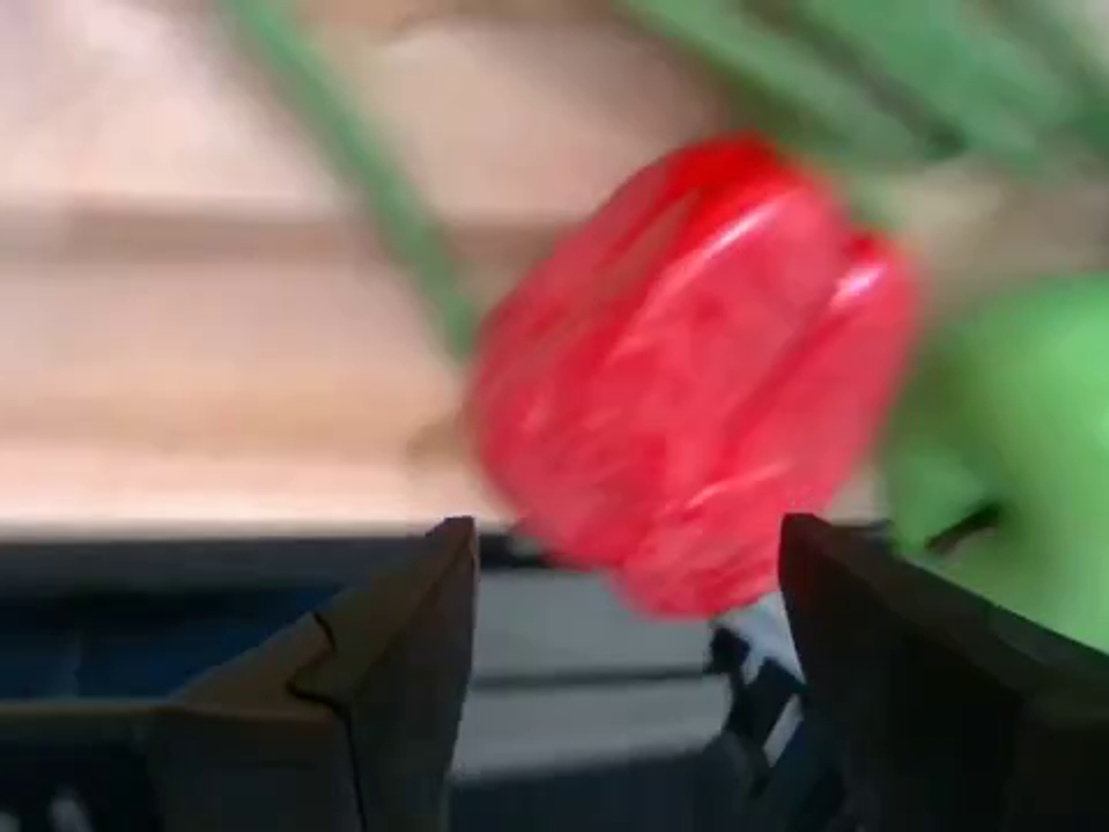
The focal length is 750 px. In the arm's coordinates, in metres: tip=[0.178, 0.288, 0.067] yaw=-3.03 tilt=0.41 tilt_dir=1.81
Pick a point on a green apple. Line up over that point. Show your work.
Green apple: pixel (1087, 454)
Spot straight below the gripper: (623, 416)
Error right in the picture ≈ 0.085 m
Error up in the picture ≈ -0.010 m
Picture right, in the arm's axes = (cos(yaw), sin(yaw)) = (cos(-3.03), sin(-3.03)) = (-0.994, -0.111)
Picture up, in the arm's axes = (-sin(yaw), cos(yaw)) = (0.111, -0.994)
Move = error right · picture right + error up · picture up = 0.085 · (-0.994, -0.111) + (-0.010) · (0.111, -0.994) = (-0.086, 0.001) m
New position = tip + move = (0.178, 0.288) + (-0.086, 0.001) = (0.092, 0.289) m
Distance to move = √((-0.086)² + 0.001²) = 0.086 m
Lined up before moving (within 0.02 m)? 0.086 ≥ 0.02, so no
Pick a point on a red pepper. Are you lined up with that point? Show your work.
Red pepper: pixel (689, 357)
Spot straight below the gripper: (623, 416)
Error right in the picture ≈ 0.011 m
Error up in the picture ≈ 0.009 m
Picture right, in the arm's axes = (cos(yaw), sin(yaw)) = (cos(-3.03), sin(-3.03)) = (-0.994, -0.111)
Picture up, in the arm's axes = (-sin(yaw), cos(yaw)) = (0.111, -0.994)
Move = error right · picture right + error up · picture up = 0.011 · (-0.994, -0.111) + 0.009 · (0.111, -0.994) = (-0.010, -0.010) m
New position = tip + move = (0.178, 0.288) + (-0.010, -0.010) = (0.168, 0.278) m
Distance to move = √((-0.010)² + (-0.010)²) = 0.014 m
Lined up (within 0.02 m)? 0.014 < 0.02, so yes
